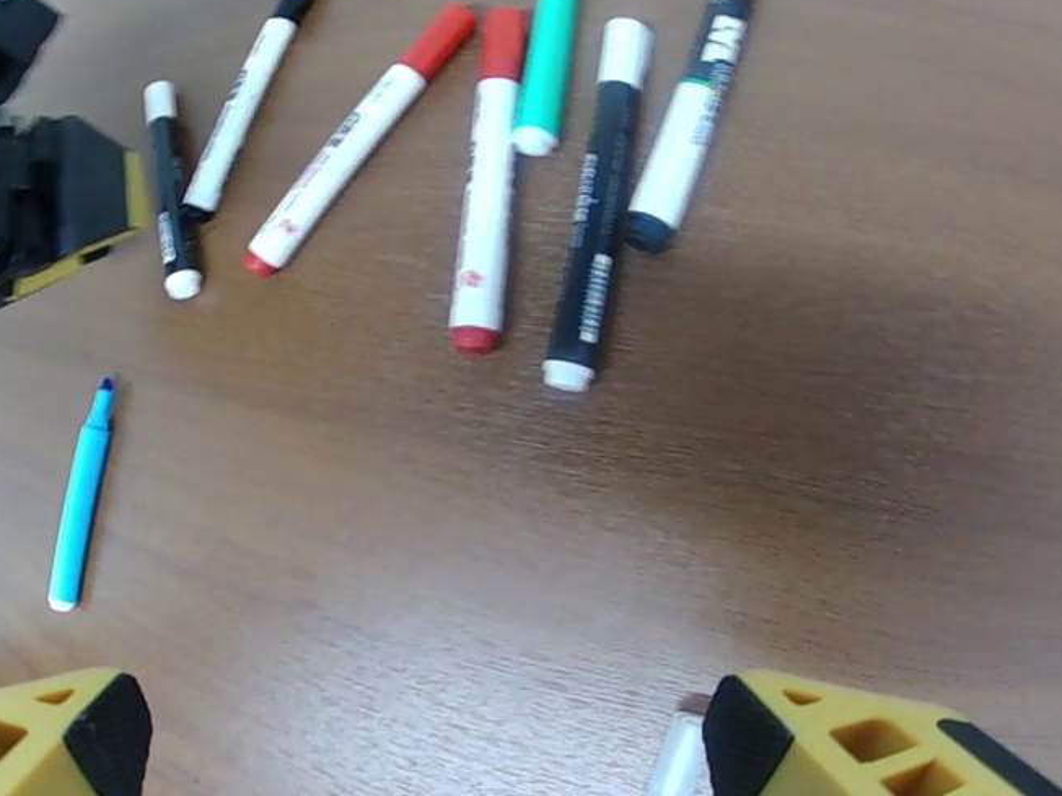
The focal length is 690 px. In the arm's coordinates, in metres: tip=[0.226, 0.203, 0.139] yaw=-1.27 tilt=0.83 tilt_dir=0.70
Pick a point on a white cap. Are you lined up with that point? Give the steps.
White cap: at (626, 44)
Spot straight below the gripper: (610, 618)
Gap right in the picture ≈ 0.026 m
Gap up in the picture ≈ 0.200 m
Picture right, in the arm's axes = (cos(yaw), sin(yaw)) = (cos(-1.27), sin(-1.27)) = (0.296, -0.955)
Picture up, in the arm's axes = (-sin(yaw), cos(yaw)) = (0.955, 0.296)
Move = gap right × picture right + gap up × picture up = 0.026 × (0.296, -0.955) + 0.200 × (0.955, 0.296) = (0.199, 0.034) m
Goal = tip + move = (0.226, 0.203) + (0.199, 0.034) = (0.425, 0.237) m
Distance to move = √(0.199² + 0.034²) = 0.202 m
Lined up (within 0.02 m)? 0.202 ≥ 0.02, so no
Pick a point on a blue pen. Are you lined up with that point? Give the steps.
Blue pen: at (96, 432)
Spot straight below the gripper: (610, 618)
Gap right in the picture ≈ -0.237 m
Gap up in the picture ≈ 0.074 m
Picture right, in the arm's axes = (cos(yaw), sin(yaw)) = (cos(-1.27), sin(-1.27)) = (0.296, -0.955)
Picture up, in the arm's axes = (-sin(yaw), cos(yaw)) = (0.955, 0.296)
Move = gap right × picture right + gap up × picture up = -0.237 × (0.296, -0.955) + 0.074 × (0.955, 0.296) = (0.001, 0.248) m
Goal = tip + move = (0.226, 0.203) + (0.001, 0.248) = (0.227, 0.451) m
Distance to move = √(0.001² + 0.248²) = 0.248 m
Lined up (within 0.02 m)? 0.248 ≥ 0.02, so no
